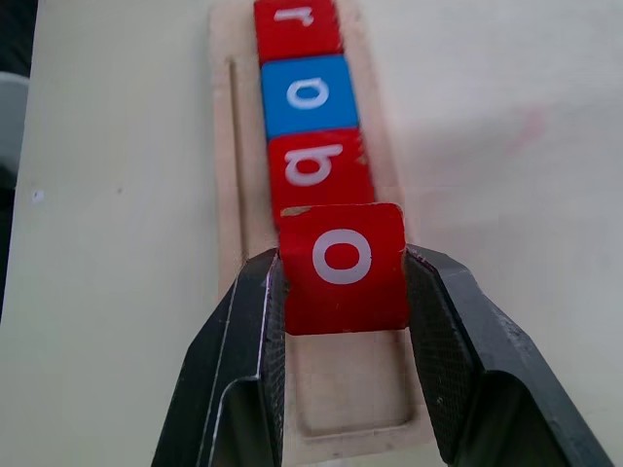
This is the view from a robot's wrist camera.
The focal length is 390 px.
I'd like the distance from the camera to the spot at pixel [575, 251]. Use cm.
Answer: 11.1cm
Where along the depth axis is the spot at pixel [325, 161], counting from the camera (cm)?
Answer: 12.2cm
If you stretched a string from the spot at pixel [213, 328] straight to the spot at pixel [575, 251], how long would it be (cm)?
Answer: 10.5cm
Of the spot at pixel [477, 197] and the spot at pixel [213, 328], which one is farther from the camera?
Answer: the spot at pixel [477, 197]
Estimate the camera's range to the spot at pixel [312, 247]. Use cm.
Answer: 9.7cm
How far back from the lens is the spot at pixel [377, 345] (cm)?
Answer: 10.7cm
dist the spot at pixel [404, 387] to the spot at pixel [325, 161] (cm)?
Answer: 7.0cm
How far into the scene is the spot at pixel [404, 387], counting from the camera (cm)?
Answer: 10.2cm
